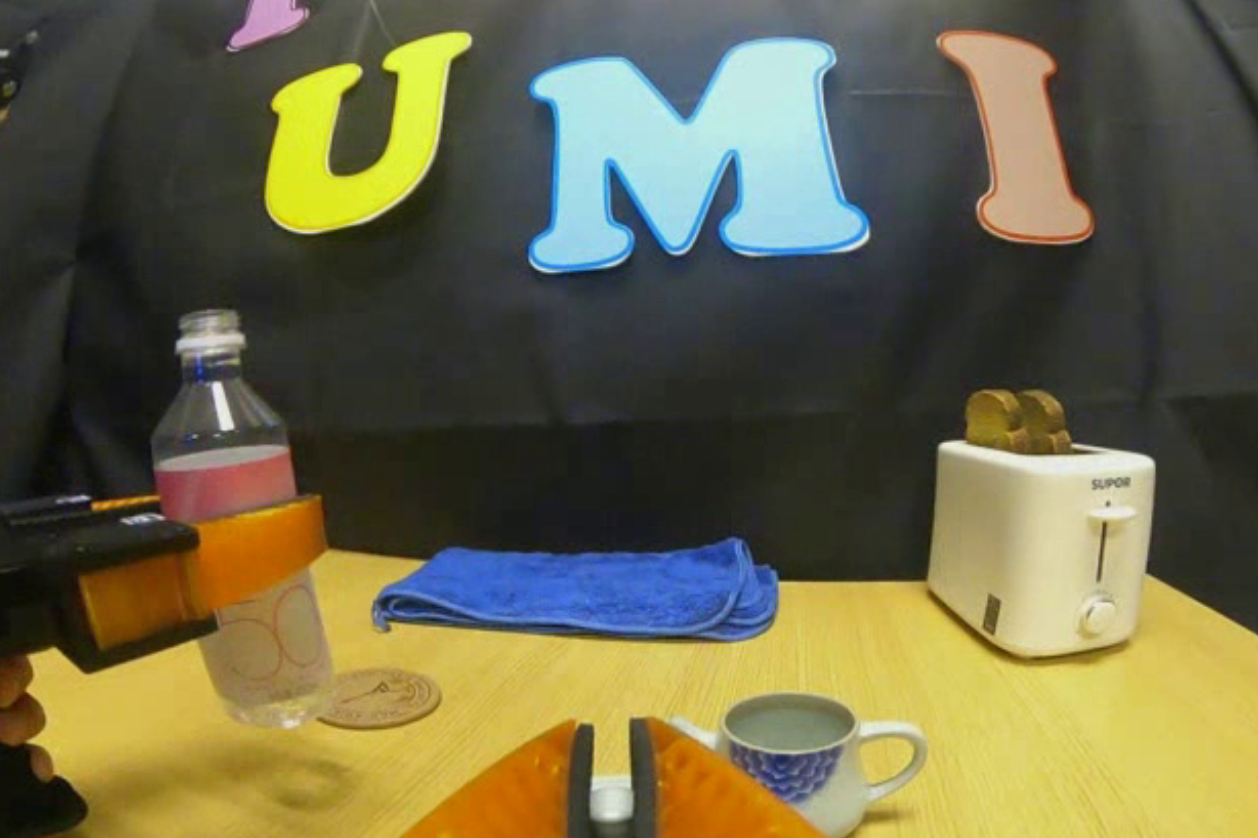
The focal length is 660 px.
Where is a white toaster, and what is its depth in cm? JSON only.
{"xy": [1041, 513], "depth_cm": 37.0}
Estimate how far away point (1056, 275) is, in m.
0.559
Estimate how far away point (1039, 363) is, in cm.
57.0
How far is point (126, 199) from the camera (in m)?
0.772
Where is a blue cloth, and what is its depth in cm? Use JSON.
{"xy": [632, 595], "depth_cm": 55.0}
